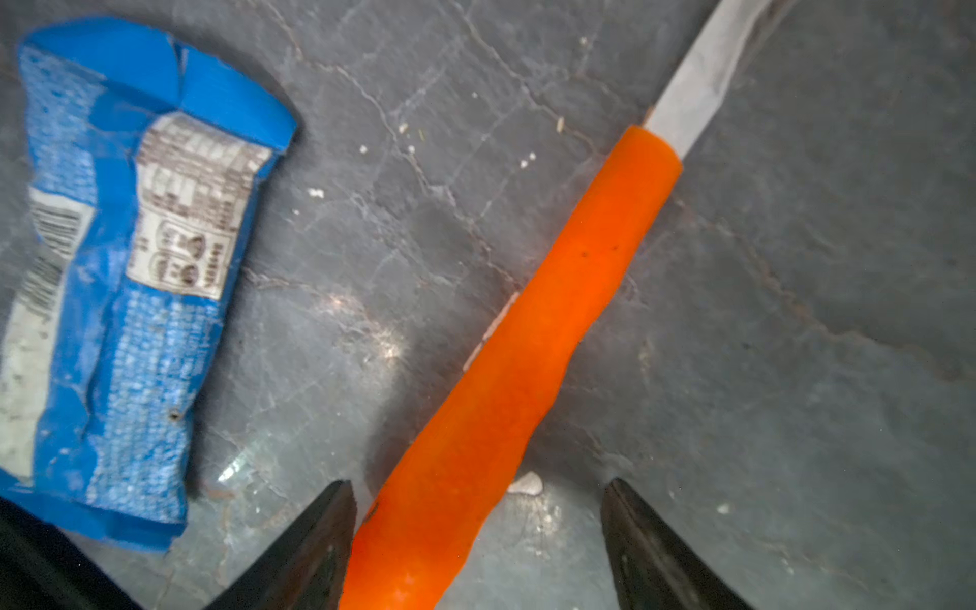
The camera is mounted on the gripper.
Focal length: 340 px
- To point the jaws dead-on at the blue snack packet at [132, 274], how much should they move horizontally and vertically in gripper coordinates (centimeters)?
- Move 8.4 cm to the left and 5.7 cm up.
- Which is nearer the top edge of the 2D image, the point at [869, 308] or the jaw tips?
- The point at [869, 308] is nearer the top of the 2D image than the jaw tips.
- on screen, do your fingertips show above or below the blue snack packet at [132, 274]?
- In the photo, the fingertips are below the blue snack packet at [132, 274].
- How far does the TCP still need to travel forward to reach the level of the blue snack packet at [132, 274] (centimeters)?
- 1.3 cm ahead.
